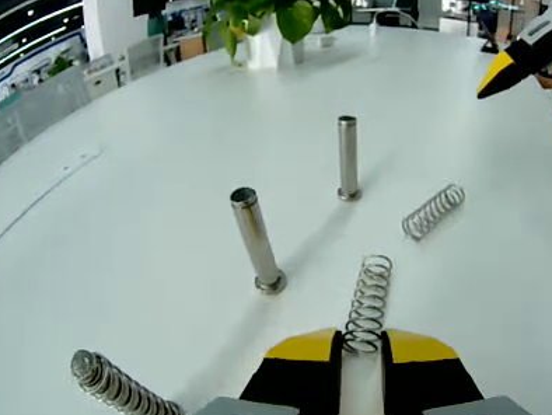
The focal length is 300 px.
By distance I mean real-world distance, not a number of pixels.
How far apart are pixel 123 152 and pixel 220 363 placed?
0.326 meters

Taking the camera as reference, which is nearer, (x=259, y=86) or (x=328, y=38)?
(x=259, y=86)

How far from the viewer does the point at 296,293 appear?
148 millimetres

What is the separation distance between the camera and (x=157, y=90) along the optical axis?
2.152ft

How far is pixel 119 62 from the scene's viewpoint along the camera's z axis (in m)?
2.407

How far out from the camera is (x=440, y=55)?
638mm

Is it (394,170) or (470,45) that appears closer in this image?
(394,170)

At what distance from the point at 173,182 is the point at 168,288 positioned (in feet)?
0.402

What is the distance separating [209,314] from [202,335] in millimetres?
13

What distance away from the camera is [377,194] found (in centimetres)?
20.1

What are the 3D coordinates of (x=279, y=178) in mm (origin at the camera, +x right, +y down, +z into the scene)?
(3, -23, 237)

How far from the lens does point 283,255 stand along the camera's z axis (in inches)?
6.74

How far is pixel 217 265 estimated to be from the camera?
174 mm

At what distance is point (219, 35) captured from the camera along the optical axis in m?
0.606

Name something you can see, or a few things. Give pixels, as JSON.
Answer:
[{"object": "fitted spring", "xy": [119, 387]}]

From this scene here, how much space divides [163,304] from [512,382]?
180 millimetres

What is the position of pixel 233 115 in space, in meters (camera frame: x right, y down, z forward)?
(-0.060, -0.119, 0.379)

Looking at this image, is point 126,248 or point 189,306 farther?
point 126,248
